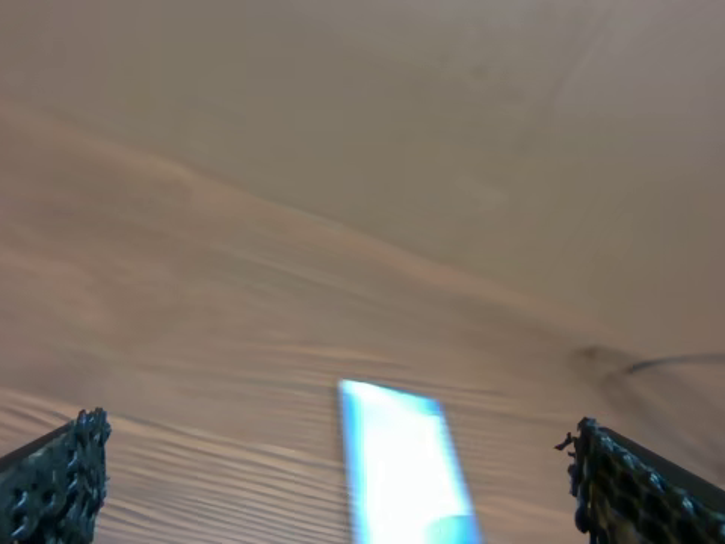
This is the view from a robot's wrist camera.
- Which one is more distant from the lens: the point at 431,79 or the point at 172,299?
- The point at 431,79.
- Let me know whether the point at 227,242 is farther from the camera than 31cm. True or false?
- True.
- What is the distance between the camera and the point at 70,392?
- 27.0cm.
